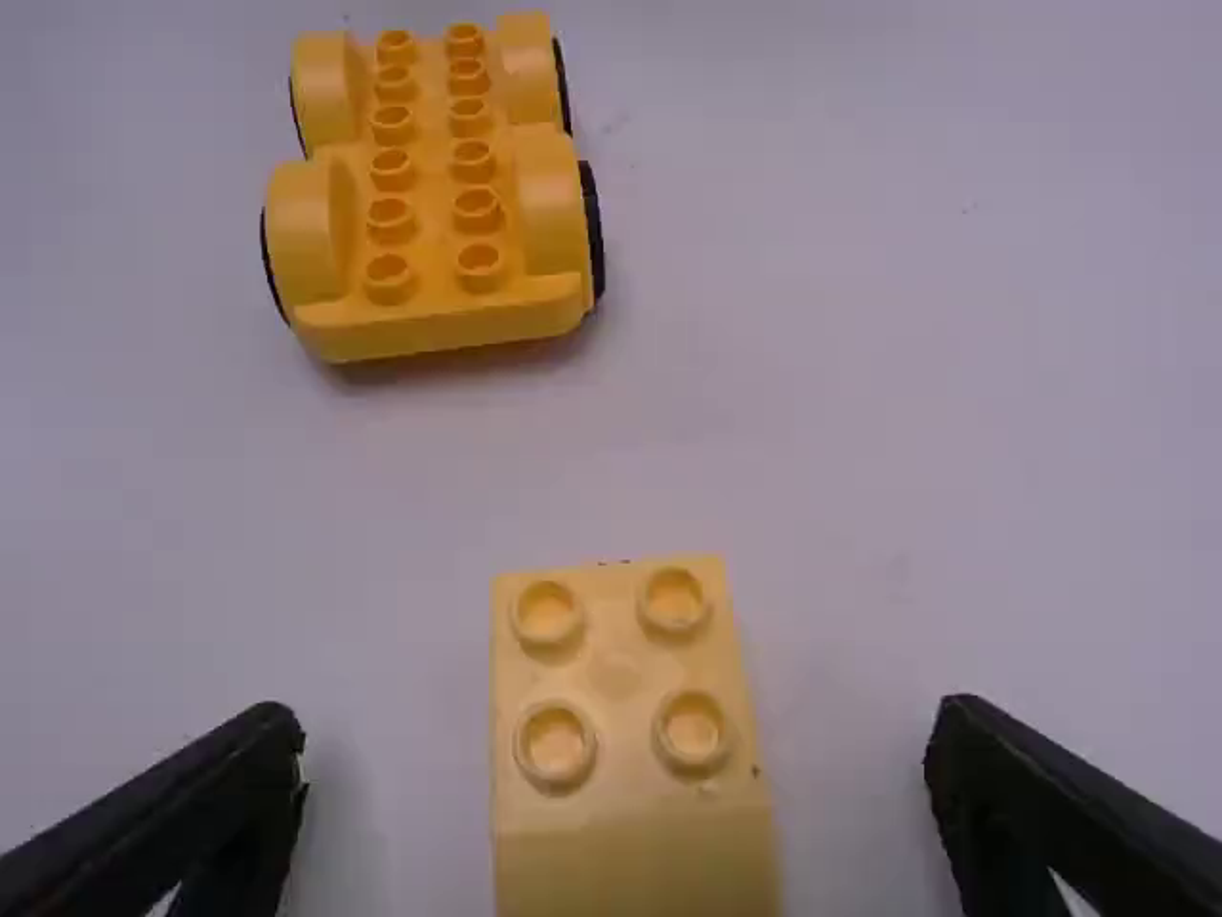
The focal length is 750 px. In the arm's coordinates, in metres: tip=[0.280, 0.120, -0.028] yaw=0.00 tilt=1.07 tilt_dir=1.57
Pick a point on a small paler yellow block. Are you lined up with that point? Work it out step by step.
Small paler yellow block: pixel (631, 784)
Going straight down, the gripper lands at: (618, 742)
Gap right in the image ≈ 0.002 m
Gap up in the image ≈ -0.006 m
Image right, in the arm's axes = (cos(yaw), sin(yaw)) = (cos(0.00), sin(0.00)) = (1.000, 0.000)
Image up, in the arm's axes = (-sin(yaw), cos(yaw)) = (0.000, 1.000)
Move = gap right × image right + gap up × image up = 0.002 × (1.000, 0.000) + (-0.006) × (0.000, 1.000) = (0.002, -0.006) m
Target = tip + move = (0.280, 0.120) + (0.002, -0.006) = (0.282, 0.114) m
Distance to move = √(0.002² + (-0.006)²) = 0.006 m
Lined up (within 0.02 m)? 0.006 < 0.02, so yes
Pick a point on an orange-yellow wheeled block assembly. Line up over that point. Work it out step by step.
Orange-yellow wheeled block assembly: pixel (434, 224)
Going straight down, the gripper lands at: (618, 742)
Gap right in the image ≈ -0.034 m
Gap up in the image ≈ 0.093 m
Image right, in the arm's axes = (cos(yaw), sin(yaw)) = (cos(0.00), sin(0.00)) = (1.000, 0.000)
Image up, in the arm's axes = (-sin(yaw), cos(yaw)) = (0.000, 1.000)
Move = gap right × image right + gap up × image up = -0.034 × (1.000, 0.000) + 0.093 × (0.000, 1.000) = (-0.034, 0.093) m
Target = tip + move = (0.280, 0.120) + (-0.034, 0.093) = (0.246, 0.213) m
Distance to move = √((-0.034)² + 0.093²) = 0.099 m
Lined up before moving (within 0.02 m)? 0.099 ≥ 0.02, so no
